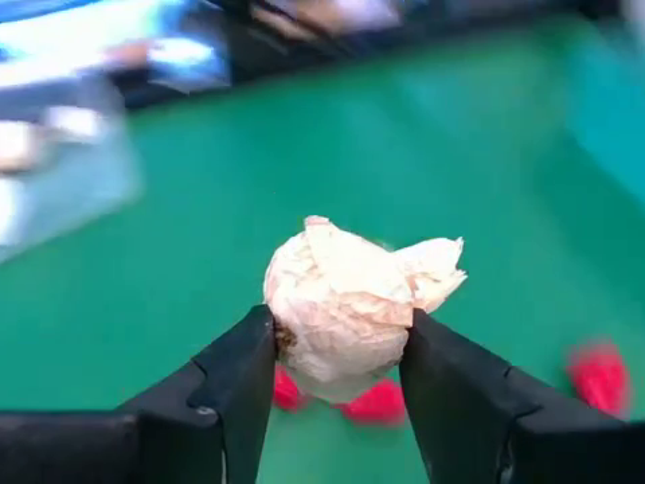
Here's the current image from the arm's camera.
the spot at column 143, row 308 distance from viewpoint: 0.29 m
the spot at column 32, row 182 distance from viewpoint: 0.31 m
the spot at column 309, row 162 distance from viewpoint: 0.38 m
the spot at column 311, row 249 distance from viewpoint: 0.10 m
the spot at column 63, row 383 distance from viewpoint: 0.26 m
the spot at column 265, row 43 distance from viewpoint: 0.44 m
